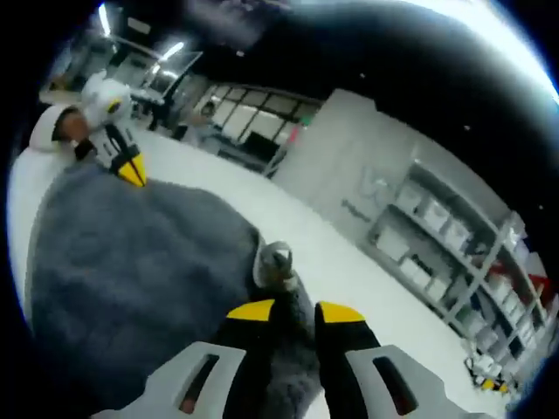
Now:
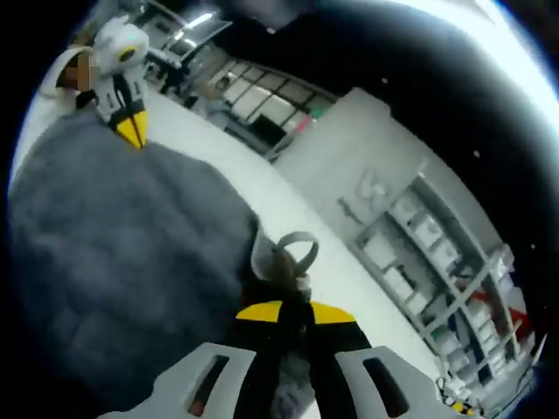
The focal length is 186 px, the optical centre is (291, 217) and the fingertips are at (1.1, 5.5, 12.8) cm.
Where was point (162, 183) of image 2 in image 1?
[167, 214]
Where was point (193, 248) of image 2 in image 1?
[201, 265]
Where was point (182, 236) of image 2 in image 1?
[191, 257]
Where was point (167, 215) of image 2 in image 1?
[174, 240]
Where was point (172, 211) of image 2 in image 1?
[179, 237]
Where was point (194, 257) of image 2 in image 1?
[203, 273]
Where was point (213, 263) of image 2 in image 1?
[221, 276]
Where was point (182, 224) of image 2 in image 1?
[190, 247]
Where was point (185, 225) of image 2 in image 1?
[192, 247]
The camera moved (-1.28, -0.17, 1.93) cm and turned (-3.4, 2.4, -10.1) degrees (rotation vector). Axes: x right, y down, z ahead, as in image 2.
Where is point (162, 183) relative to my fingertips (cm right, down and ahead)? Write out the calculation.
Same point in image 1: (167, 214)
Lens distortion: too large to triangulate
Depth ≈ 16.2 cm
Right of the camera ≈ -13.8 cm
Down from the camera ≈ -3.6 cm
Offset = (right, down, depth) - fingertips = (-13.8, -3.6, 16.2) - (1.1, 5.5, 12.8) = (-14.9, -9.1, 3.4) cm
Would the fingertips close on that exact spot? no
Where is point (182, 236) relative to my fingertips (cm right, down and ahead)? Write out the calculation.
Same point in image 1: (191, 257)
Lens distortion: too large to triangulate
Depth ≈ 14.2 cm
Right of the camera ≈ -9.5 cm
Down from the camera ≈ 1.7 cm
Offset = (right, down, depth) - fingertips = (-9.5, 1.7, 14.2) - (1.1, 5.5, 12.8) = (-10.6, -3.8, 1.4) cm
Would the fingertips close on that exact spot? no
